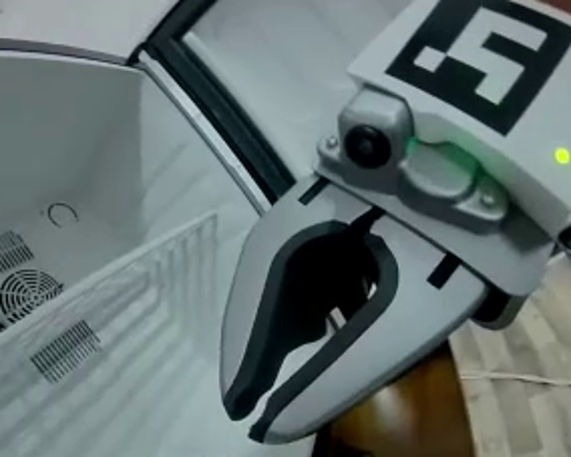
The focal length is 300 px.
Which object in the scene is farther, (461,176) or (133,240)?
(133,240)

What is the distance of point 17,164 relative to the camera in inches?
10.94

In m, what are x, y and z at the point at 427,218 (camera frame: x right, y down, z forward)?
(0.054, -0.005, 0.120)

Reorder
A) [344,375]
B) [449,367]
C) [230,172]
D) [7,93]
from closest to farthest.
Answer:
[344,375]
[7,93]
[449,367]
[230,172]

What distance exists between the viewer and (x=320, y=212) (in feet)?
0.483

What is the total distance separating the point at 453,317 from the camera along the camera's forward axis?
10.0 centimetres

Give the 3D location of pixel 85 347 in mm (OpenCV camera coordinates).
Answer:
(-250, 142, 305)

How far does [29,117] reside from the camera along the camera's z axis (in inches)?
10.16

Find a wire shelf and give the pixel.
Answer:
(83,315)

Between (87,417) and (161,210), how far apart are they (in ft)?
0.977

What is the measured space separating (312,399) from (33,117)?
1.227 feet

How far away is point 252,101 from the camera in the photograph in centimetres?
37.8

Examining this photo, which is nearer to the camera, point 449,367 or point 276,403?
point 276,403

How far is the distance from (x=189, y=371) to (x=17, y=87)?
437 mm

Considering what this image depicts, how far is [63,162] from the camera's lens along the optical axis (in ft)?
1.150

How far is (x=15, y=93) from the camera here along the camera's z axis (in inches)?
8.88

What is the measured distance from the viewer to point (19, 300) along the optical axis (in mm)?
253

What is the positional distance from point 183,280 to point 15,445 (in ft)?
1.056
